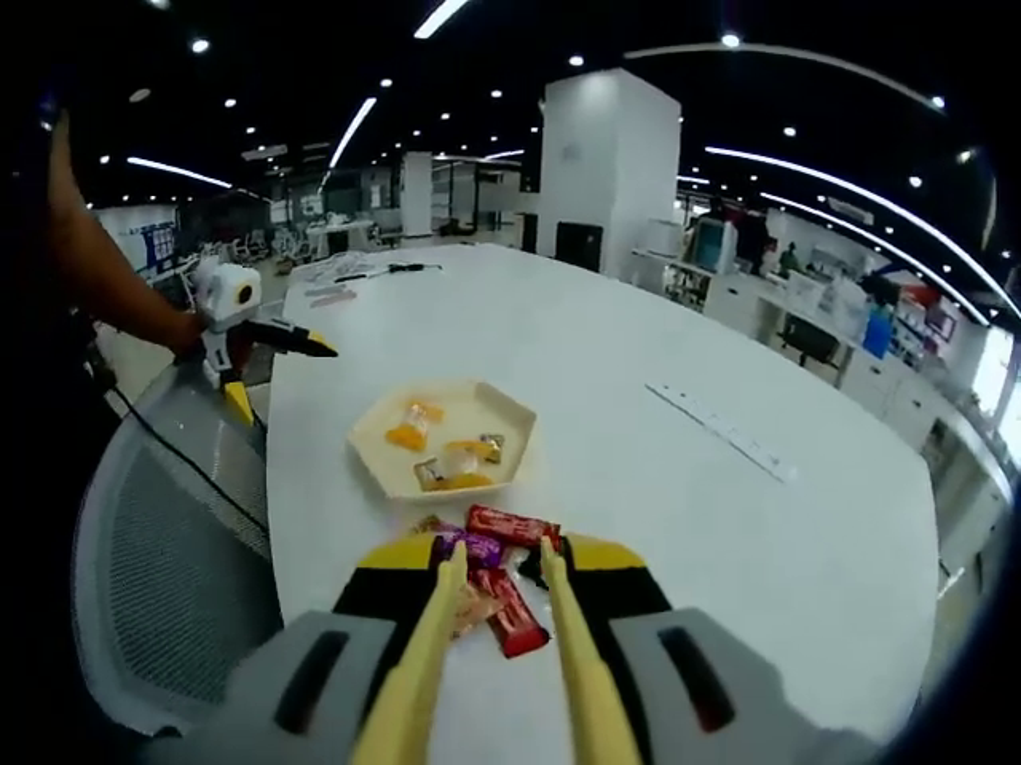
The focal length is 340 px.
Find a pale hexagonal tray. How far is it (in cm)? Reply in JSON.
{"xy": [476, 410], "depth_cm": 44.4}
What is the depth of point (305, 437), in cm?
38.1
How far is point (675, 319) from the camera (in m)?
0.878
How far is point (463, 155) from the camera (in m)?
5.442
